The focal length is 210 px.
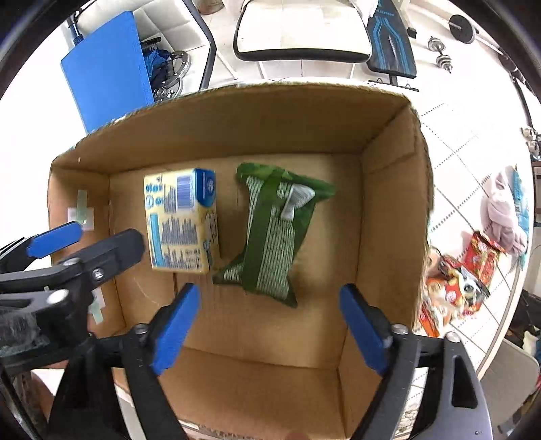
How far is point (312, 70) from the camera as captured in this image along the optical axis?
31.34 inches

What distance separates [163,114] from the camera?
3.77 inches

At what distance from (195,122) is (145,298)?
234 mm

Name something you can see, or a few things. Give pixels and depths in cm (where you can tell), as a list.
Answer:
- tissue pack (179, 220): 16.6 cm
- green pack (274, 233): 15.0 cm
- pink cloth (503, 213)
- box (392, 189): 11.0 cm

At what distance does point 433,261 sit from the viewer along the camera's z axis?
0.180m

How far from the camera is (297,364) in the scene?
0.212 metres

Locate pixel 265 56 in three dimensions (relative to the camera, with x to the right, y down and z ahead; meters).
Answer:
(-0.007, -0.523, 0.469)

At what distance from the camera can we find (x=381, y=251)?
13.0 cm

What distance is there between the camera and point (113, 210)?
225 mm

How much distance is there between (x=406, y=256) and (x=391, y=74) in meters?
1.103

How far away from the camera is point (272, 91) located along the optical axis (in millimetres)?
81

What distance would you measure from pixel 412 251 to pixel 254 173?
126 mm

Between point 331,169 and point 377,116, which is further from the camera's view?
point 331,169

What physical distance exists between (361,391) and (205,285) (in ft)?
0.616

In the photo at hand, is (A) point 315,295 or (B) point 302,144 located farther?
(A) point 315,295

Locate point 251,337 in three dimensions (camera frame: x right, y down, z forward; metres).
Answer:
(-0.020, 0.124, 0.217)

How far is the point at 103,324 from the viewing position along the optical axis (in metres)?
0.211

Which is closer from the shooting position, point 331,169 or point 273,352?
point 331,169
